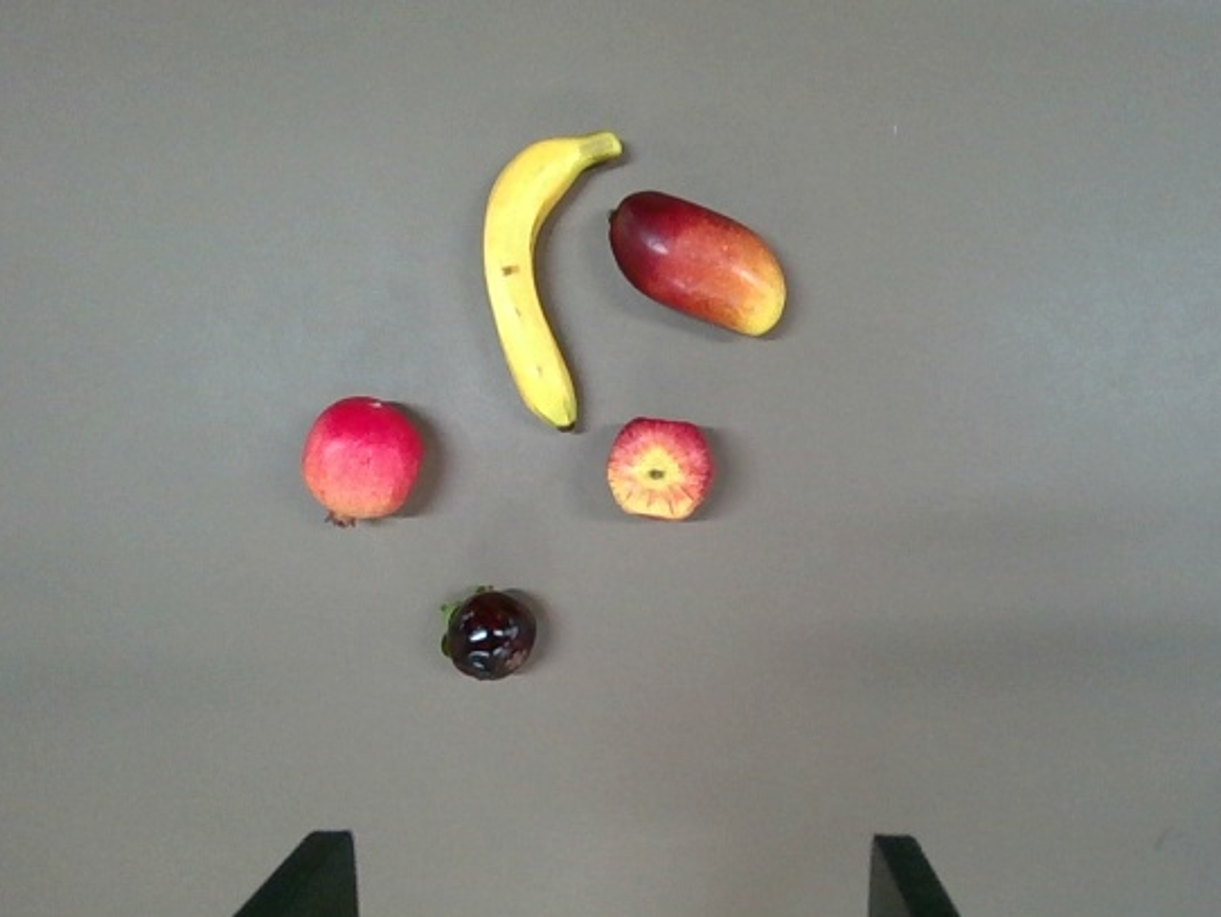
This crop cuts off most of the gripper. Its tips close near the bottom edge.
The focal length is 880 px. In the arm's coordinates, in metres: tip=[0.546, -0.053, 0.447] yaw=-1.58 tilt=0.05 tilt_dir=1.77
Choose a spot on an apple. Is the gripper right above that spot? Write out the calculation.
Apple: at (661, 467)
Spot straight below the gripper: (687, 574)
Offset right in the image: about -0.013 m
Offset up in the image: about 0.076 m
Image right, in the arm's axes = (cos(yaw), sin(yaw)) = (cos(-1.58), sin(-1.58)) = (-0.009, -1.000)
Image up, in the arm's axes = (-sin(yaw), cos(yaw)) = (1.000, -0.009)
Move = offset right * image right + offset up * image up = -0.013 * (-0.009, -1.000) + 0.076 * (1.000, -0.009) = (0.076, 0.012) m
Target = tip + move = (0.546, -0.053) + (0.076, 0.012) = (0.622, -0.041) m
Distance to move = sqrt(0.076^2 + 0.012^2) = 0.077 m
Lined up (within 0.02 m)? 0.077 >= 0.02, so no
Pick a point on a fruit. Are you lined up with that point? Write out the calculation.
Fruit: at (489, 636)
Spot straight below the gripper: (687, 574)
Offset right in the image: about -0.131 m
Offset up in the image: about -0.033 m
Image right, in the arm's axes = (cos(yaw), sin(yaw)) = (cos(-1.58), sin(-1.58)) = (-0.009, -1.000)
Image up, in the arm's axes = (-sin(yaw), cos(yaw)) = (1.000, -0.009)
Move = offset right * image right + offset up * image up = -0.131 * (-0.009, -1.000) + (-0.033) * (1.000, -0.009) = (-0.032, 0.131) m
Target = tip + move = (0.546, -0.053) + (-0.032, 0.131) = (0.514, 0.078) m
Distance to move = sqrt((-0.032)^2 + 0.131^2) = 0.135 m
Lined up (within 0.02 m)? 0.135 >= 0.02, so no
